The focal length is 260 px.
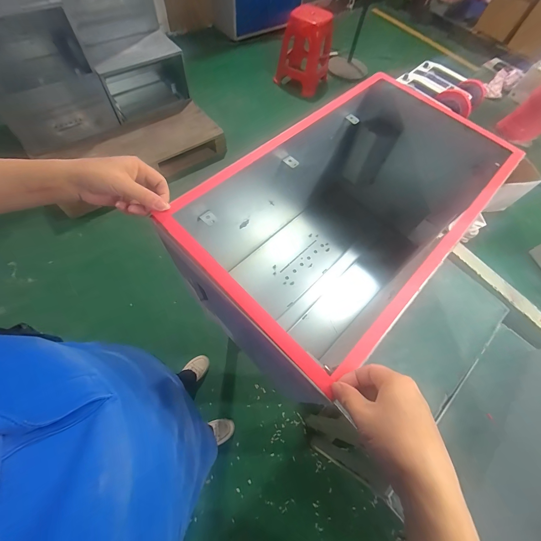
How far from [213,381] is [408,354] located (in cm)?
88.7

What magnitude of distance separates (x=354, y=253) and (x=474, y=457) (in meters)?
0.471

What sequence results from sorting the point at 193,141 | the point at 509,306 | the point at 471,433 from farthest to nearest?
1. the point at 193,141
2. the point at 509,306
3. the point at 471,433

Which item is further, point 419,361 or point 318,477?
point 318,477

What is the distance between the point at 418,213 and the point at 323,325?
350 millimetres

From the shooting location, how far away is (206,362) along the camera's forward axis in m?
1.188

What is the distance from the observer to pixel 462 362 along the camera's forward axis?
0.603 metres

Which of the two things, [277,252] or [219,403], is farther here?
[219,403]

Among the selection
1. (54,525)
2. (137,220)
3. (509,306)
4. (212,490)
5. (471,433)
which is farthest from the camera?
(137,220)

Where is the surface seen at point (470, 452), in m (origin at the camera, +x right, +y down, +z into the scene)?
(0.388, 0.353, 0.508)

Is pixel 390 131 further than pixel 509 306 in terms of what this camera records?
No

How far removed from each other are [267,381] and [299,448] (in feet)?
0.969

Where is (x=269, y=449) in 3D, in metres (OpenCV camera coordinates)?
(-0.005, 0.761, 1.110)

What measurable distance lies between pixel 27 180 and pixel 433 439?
438mm

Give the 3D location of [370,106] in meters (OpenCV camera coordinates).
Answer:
(0.205, -0.338, 0.540)

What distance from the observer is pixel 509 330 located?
0.642 m

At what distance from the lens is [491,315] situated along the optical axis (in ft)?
2.128

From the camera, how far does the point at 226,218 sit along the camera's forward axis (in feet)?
1.597

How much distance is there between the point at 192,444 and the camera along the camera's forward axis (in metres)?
0.435

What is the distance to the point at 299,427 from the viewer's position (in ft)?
3.752

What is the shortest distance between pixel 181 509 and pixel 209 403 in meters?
0.919

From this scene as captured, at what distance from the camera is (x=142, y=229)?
4.657ft

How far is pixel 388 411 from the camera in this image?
0.194 m
